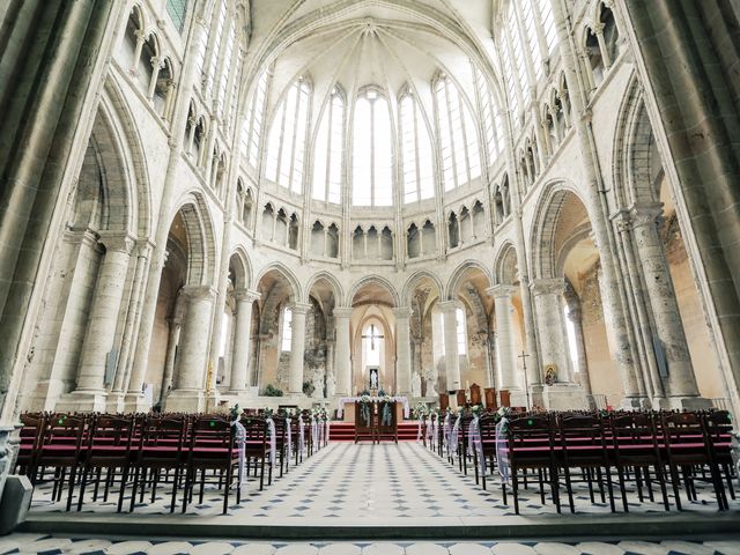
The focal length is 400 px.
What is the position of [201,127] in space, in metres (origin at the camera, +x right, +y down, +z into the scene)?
(-6.81, -6.06, 16.11)

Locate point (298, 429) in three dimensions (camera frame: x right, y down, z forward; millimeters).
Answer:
(-1633, 3491, 9141)

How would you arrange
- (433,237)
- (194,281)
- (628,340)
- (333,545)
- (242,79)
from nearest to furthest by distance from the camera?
(333,545), (628,340), (194,281), (242,79), (433,237)

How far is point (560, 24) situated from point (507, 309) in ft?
40.4

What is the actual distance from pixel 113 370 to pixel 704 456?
39.2 feet

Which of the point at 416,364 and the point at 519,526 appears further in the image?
the point at 416,364

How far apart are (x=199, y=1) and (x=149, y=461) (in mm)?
17133

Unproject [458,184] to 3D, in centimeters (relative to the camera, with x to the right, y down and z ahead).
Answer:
(537, -565, 2416)

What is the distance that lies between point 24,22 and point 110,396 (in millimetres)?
8403

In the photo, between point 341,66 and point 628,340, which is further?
point 341,66

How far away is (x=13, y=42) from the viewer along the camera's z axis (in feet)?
16.1

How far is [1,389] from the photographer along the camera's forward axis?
422 centimetres

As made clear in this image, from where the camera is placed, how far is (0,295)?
4.46m

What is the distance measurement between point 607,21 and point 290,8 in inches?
641

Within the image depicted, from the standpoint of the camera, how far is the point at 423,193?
2555 centimetres

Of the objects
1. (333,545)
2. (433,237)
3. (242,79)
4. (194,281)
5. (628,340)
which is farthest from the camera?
(433,237)

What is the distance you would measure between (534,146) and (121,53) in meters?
15.2

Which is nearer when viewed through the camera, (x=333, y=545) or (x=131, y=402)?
(x=333, y=545)

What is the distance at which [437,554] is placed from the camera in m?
3.59

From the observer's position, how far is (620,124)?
36.0 feet

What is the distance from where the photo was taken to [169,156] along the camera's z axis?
13.2 meters

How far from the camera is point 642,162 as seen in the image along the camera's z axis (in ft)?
35.9

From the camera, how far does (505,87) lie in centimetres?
2052
